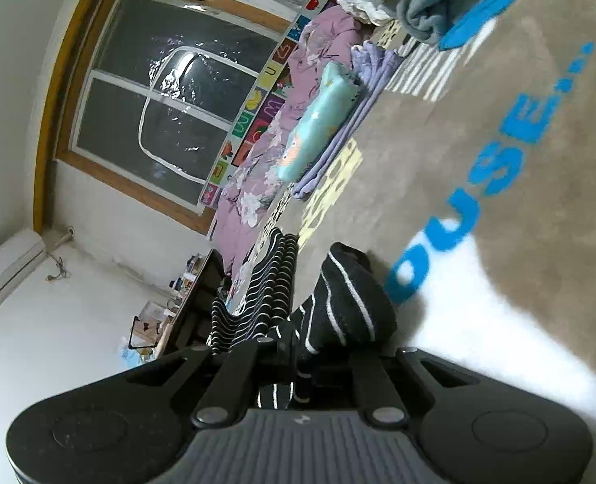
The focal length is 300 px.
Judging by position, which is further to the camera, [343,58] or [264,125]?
[264,125]

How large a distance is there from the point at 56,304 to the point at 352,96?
95.01 inches

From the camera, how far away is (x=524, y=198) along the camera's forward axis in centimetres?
7.9

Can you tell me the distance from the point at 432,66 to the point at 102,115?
2352mm

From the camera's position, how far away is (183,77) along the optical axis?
161.4 cm

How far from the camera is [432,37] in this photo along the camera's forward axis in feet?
0.773

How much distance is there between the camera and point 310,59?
52.18 inches

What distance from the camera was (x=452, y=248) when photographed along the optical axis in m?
0.107

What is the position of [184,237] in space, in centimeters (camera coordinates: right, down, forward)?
(-85.9, -3.6, 215.7)

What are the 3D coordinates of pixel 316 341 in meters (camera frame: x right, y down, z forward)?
(0.006, 0.031, 0.089)

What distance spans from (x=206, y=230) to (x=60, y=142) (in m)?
1.530

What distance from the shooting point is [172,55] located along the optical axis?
1.541 metres

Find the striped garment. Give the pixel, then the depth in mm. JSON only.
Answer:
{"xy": [344, 295], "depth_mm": 95}

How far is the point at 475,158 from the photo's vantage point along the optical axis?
0.115 meters

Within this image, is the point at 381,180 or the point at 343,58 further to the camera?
the point at 343,58

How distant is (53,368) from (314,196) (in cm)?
206.4

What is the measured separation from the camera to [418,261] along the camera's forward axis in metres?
0.126

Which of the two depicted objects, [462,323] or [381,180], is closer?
[462,323]

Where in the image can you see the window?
(163, 98)
